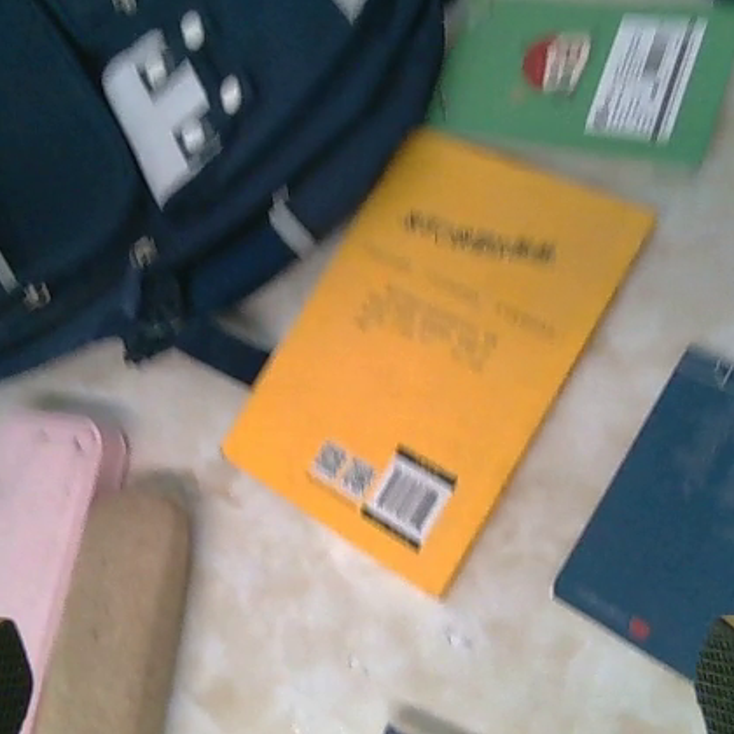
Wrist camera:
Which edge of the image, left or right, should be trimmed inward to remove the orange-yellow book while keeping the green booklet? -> left
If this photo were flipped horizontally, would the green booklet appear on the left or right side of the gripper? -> left
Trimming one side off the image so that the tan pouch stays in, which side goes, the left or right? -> right
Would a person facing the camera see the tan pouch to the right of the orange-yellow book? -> yes
